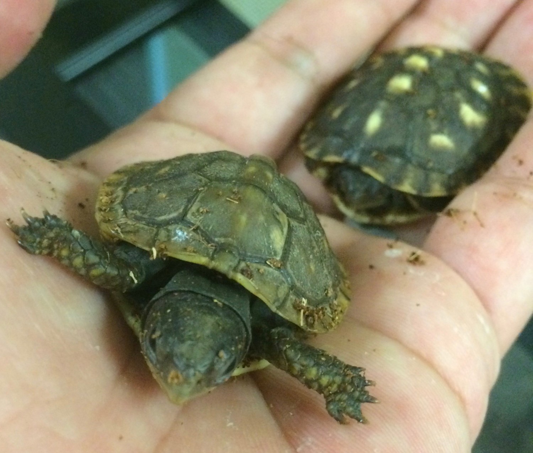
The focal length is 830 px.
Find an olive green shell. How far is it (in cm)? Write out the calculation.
Pixel: (230, 230)
Edges: (111, 174), (347, 285)
Apparent size = √((347 - 111)² + (285 - 174)²) = 261 px
Real size ≈ 3.3 cm
Depth = focal length · real size / apparent size = 830 · 3.3 / 261 = 10.5 cm
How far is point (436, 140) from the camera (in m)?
0.150
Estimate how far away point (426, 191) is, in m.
0.149
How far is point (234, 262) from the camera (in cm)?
10.0
